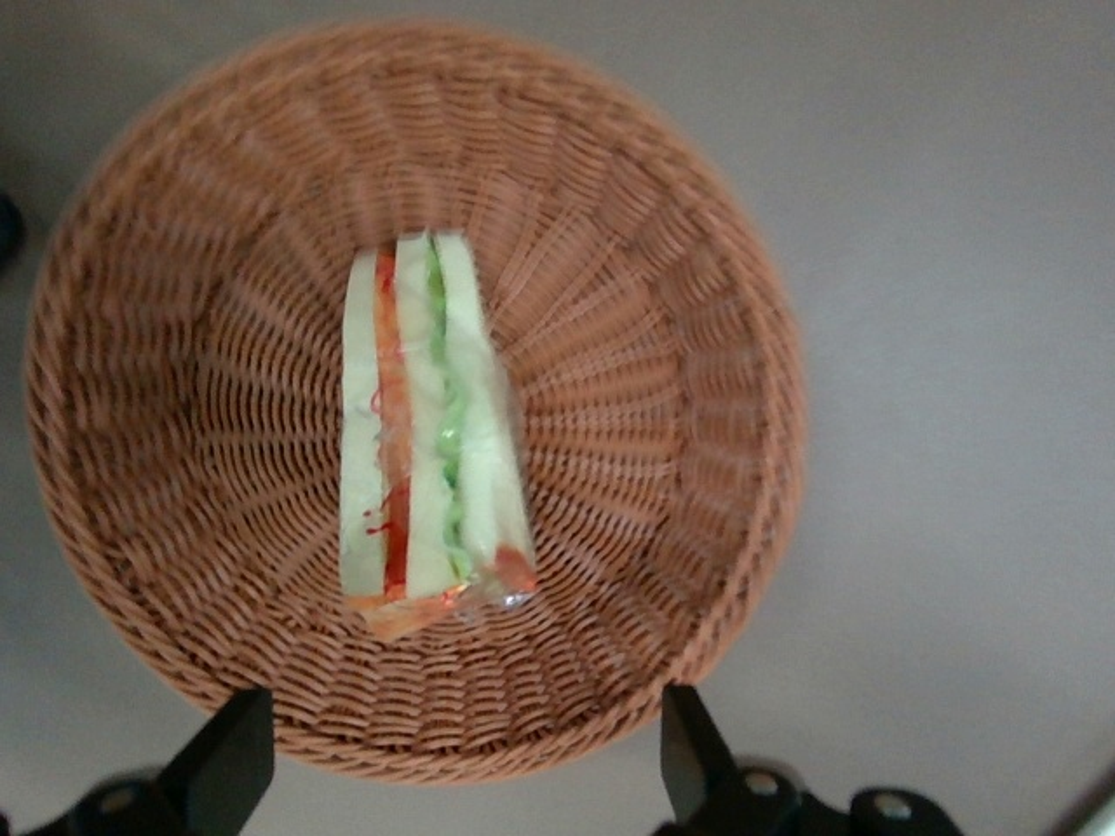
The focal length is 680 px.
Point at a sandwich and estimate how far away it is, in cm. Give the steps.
Pixel: (432, 438)
Edges: (343, 446), (511, 420)
Apparent span = sqrt((511 - 343)^2 + (446 - 420)^2) = 170 px
Actual span: about 5.6 cm
Depth = focal length * actual span / apparent span = 680 * 5.6 / 170 = 22.4 cm
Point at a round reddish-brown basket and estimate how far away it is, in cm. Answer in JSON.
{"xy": [671, 385], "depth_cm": 29.3}
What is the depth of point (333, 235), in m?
0.280
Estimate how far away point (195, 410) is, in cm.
29.4
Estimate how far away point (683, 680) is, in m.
0.270
